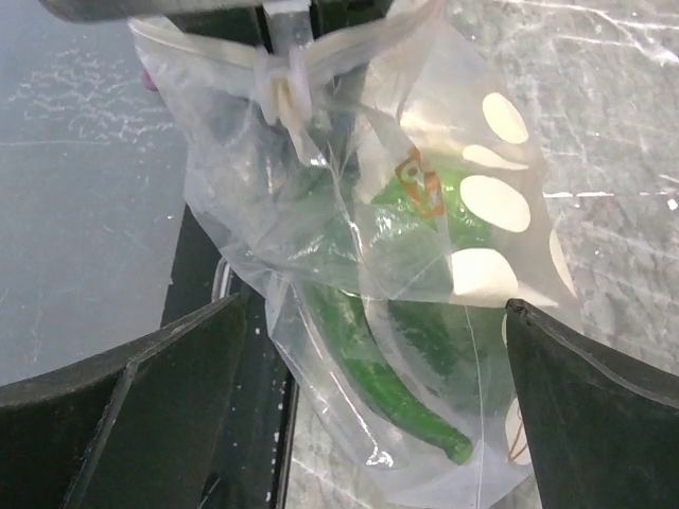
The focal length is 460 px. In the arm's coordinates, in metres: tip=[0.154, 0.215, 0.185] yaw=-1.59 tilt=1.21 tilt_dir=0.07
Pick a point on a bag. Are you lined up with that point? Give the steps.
Bag: at (363, 195)
Going straight down, the gripper lands at: (371, 310)
Gap right in the image ≈ 0.003 m
Gap up in the image ≈ 0.029 m
Image right, in the arm's axes = (cos(yaw), sin(yaw)) = (cos(-1.59), sin(-1.59)) = (-0.019, -1.000)
Image up, in the arm's axes = (-sin(yaw), cos(yaw)) = (1.000, -0.019)
Move = gap right * image right + gap up * image up = 0.003 * (-0.019, -1.000) + 0.029 * (1.000, -0.019) = (0.029, -0.004) m
New position = tip + move = (0.154, 0.215) + (0.029, -0.004) = (0.183, 0.211) m
Distance to move = sqrt(0.029^2 + (-0.004)^2) = 0.029 m
Lined up (within 0.02 m)? 0.029 >= 0.02, so no
